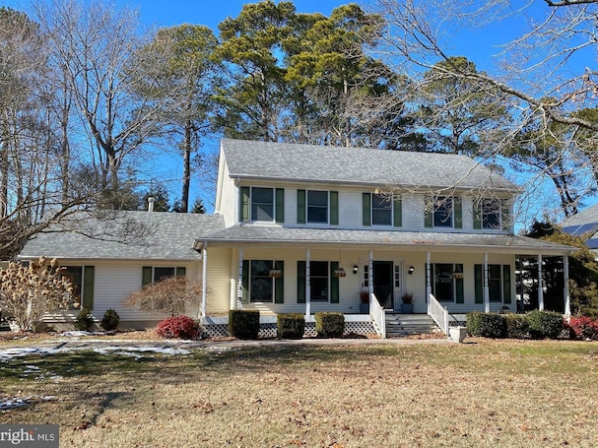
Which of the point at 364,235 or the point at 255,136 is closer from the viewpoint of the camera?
the point at 364,235

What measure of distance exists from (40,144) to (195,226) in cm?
1142

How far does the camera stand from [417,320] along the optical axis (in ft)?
57.5

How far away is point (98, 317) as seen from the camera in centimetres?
1810

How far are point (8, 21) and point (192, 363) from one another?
520 inches

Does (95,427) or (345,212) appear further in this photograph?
(345,212)

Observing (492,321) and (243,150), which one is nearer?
(492,321)

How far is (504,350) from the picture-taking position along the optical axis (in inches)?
554

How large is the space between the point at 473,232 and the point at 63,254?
15.5 m

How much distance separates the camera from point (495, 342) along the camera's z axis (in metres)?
15.7

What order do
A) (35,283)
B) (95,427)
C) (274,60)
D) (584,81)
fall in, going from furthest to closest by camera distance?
1. (274,60)
2. (35,283)
3. (584,81)
4. (95,427)

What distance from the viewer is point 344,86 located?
3133cm

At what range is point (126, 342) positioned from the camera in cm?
1423

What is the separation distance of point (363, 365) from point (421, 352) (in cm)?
305

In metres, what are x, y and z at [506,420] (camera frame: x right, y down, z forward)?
(2.71, 2.56, 6.60)

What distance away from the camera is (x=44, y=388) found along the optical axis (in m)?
8.06

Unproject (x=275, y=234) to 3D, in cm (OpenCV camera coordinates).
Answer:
(-81, 37, 1747)

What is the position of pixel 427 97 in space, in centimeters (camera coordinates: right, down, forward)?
(330, -325, 1306)

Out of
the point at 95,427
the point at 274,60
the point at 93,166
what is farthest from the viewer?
the point at 274,60

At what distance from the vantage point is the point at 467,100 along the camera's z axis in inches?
478

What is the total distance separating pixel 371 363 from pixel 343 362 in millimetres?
636

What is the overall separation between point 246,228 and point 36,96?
819cm

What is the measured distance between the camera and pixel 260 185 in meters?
18.7
